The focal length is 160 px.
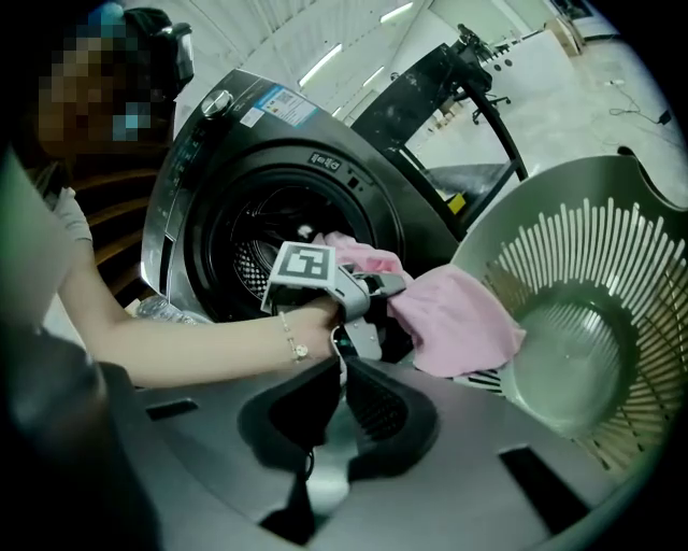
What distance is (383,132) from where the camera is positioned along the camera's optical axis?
1.167ft

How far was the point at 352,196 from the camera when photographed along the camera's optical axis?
29.6 centimetres

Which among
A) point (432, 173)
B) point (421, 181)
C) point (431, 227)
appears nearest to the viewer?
point (431, 227)

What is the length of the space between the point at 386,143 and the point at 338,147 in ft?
0.735

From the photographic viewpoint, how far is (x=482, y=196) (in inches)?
19.10

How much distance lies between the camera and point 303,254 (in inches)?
7.20

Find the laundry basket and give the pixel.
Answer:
(602,268)

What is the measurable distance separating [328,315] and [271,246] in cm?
66.6

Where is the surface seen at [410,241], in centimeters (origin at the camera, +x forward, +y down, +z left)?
(35.0, -8.0, -14.1)

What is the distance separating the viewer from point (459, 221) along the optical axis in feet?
1.730

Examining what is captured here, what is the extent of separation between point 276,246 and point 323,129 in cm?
58.5

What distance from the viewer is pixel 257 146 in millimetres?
222

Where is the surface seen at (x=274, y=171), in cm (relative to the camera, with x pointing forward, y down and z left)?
(25.5, -19.5, 13.6)

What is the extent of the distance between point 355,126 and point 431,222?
0.332 m

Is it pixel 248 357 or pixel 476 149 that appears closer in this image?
pixel 248 357

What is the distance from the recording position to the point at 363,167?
0.273 m

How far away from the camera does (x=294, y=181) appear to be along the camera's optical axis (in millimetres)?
271

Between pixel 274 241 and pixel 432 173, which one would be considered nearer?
pixel 274 241

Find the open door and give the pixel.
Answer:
(474, 97)
